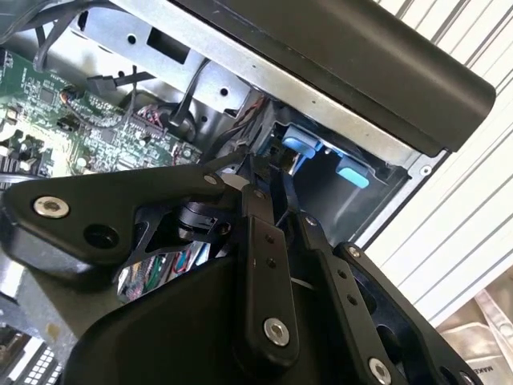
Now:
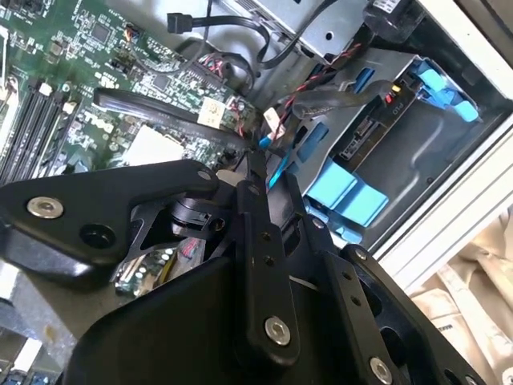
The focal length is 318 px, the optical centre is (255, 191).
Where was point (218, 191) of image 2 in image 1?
on the gripper
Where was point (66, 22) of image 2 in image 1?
[16, 89]
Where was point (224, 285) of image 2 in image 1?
on the gripper
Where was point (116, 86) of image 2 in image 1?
[69, 141]
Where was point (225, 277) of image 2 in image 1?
on the gripper
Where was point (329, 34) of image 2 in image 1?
[223, 90]
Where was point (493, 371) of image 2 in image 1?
out of view
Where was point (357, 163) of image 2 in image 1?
hidden
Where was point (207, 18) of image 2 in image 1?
[132, 75]
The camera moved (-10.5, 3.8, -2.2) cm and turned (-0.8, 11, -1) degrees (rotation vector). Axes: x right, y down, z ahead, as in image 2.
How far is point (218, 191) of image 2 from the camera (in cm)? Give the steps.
Match in image 1: it moves with the camera, so can't triangulate
Depth ~ 11.2 cm
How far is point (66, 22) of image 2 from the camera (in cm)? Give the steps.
Match in image 1: (16, 89)
Lens distortion: small
With the camera's turn undone = (16, 89) rotated by (0.8, -11, 1) degrees = (-97, 58)
Parallax in x = -97 - 66 = -163 px
Pixels from centre = -97 - 255 = -352 px
Depth = (focal length * move right - pixels from centre * move ahead) / parallax = (318 * (-10.5) - (-352) * (-2.2)) / (-163) = (-3339 - 774.4) / (-163) = -4113.4 / (-163) = 25.2 cm
